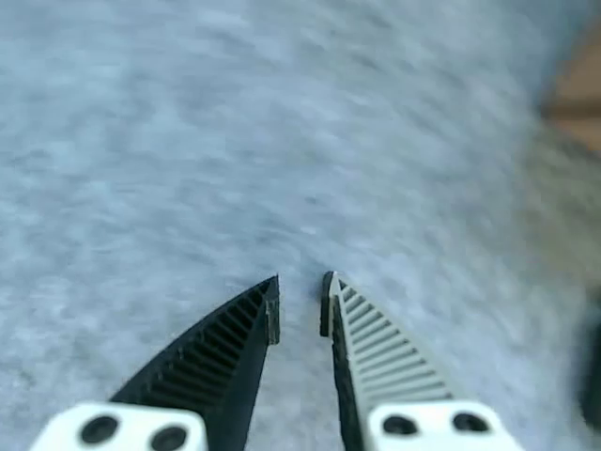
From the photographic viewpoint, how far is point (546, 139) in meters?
0.11

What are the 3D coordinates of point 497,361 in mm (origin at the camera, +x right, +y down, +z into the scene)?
(58, 40, 126)

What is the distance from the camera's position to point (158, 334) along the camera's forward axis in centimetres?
12.1

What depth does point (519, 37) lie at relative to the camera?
10.9 centimetres

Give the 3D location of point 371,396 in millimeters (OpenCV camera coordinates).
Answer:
(13, 32, 80)

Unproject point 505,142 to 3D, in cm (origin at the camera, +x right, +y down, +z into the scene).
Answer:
(5.5, -2.2, 11.4)

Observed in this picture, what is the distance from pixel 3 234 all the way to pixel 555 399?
6.55 inches

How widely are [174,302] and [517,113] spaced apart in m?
0.11

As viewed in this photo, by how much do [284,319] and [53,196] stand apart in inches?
2.76

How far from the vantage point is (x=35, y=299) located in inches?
4.65

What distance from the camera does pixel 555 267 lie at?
120 millimetres

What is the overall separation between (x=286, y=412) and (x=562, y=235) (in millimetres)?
94

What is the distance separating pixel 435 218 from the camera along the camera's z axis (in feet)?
0.38

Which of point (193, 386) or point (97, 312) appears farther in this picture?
point (97, 312)

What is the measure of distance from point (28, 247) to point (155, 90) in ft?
0.18

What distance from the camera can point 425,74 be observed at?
110mm

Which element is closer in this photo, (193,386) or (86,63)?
(193,386)

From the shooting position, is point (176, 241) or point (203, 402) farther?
point (176, 241)

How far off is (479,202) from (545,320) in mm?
41

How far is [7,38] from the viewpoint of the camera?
10.5 centimetres

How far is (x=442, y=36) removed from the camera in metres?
0.11
